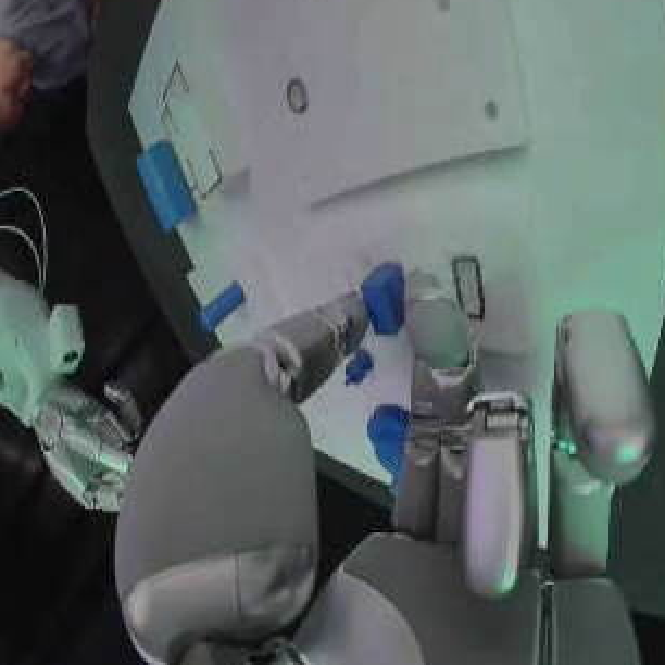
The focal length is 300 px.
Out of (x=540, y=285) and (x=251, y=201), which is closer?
(x=540, y=285)

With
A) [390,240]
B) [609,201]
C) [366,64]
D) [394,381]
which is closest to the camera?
[609,201]

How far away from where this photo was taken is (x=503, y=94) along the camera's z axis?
69 mm

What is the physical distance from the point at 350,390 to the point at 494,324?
0.426 feet

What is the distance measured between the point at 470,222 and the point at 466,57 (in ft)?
0.16

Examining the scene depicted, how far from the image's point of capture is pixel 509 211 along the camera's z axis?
8.7 centimetres

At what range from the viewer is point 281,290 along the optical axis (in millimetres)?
208

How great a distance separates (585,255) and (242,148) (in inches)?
7.11

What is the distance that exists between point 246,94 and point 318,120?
0.05m

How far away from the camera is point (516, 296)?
0.10 meters

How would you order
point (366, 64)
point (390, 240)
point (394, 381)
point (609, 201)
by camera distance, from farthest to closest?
point (394, 381)
point (390, 240)
point (366, 64)
point (609, 201)

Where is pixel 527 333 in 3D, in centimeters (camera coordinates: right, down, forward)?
(7.7, -0.1, 9.9)

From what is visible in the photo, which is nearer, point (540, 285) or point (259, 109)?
point (540, 285)

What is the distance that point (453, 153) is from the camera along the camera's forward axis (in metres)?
0.09

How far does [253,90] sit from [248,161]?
0.127 feet

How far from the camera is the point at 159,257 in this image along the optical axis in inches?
15.85

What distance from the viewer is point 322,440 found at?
32.4 cm

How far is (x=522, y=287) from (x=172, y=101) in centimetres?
22.4

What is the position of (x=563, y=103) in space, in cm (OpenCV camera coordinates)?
(6.7, -6.0, 6.1)

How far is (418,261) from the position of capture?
119 millimetres

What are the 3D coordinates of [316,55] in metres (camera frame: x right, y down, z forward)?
(-0.010, -0.091, 0.102)

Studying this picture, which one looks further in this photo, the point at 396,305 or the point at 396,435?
the point at 396,435

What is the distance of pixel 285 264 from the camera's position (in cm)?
19.1
